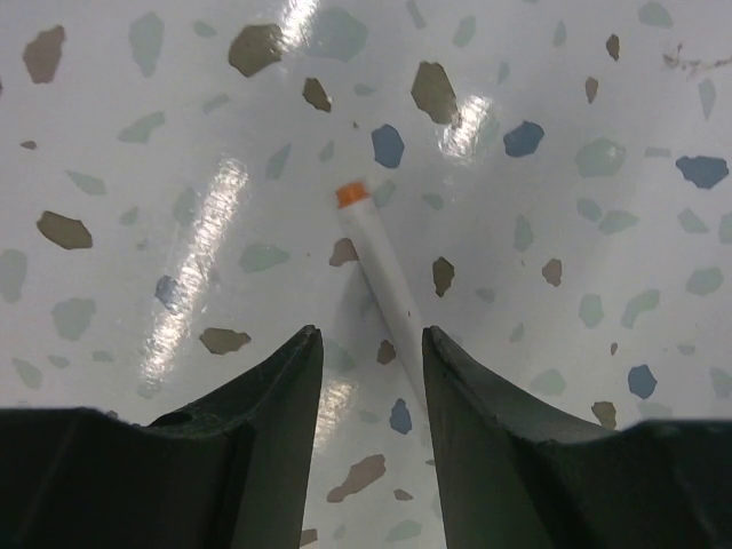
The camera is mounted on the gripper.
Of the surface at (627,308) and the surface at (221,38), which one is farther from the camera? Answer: The surface at (627,308)
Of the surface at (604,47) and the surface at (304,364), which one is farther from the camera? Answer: The surface at (604,47)
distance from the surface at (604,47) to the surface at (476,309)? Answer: Approx. 10.8 centimeters
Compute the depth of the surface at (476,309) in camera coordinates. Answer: Approx. 18.1 centimeters
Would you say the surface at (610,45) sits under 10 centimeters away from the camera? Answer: Nope
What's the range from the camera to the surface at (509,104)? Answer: Approx. 16.6 centimeters
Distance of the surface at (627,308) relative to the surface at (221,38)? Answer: Approx. 18.7 centimeters
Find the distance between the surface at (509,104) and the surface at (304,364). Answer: Approx. 12.2 centimeters
